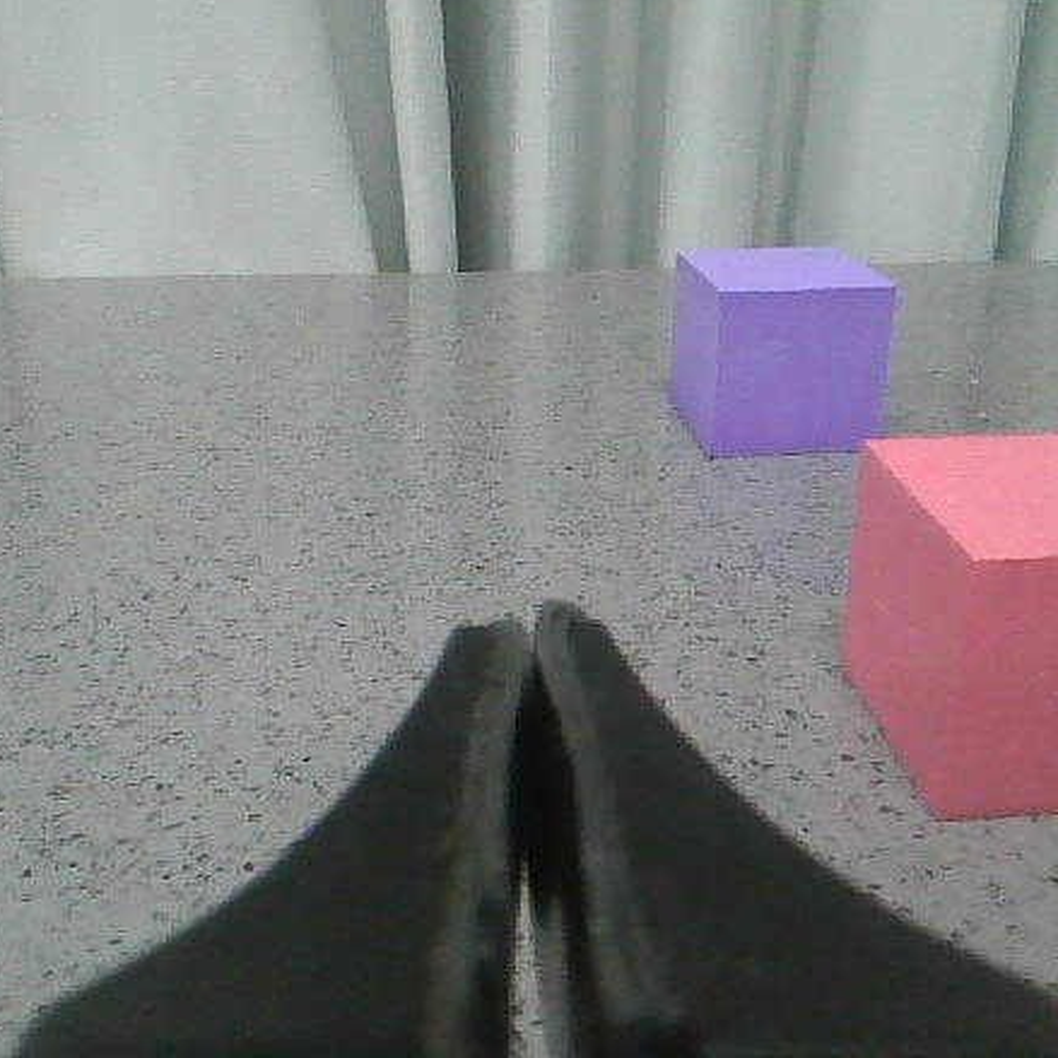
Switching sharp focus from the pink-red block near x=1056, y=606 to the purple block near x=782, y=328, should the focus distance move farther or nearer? Farther
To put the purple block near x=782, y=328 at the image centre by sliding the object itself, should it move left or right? Left
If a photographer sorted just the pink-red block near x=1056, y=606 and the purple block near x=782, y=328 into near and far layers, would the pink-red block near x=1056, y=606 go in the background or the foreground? The foreground
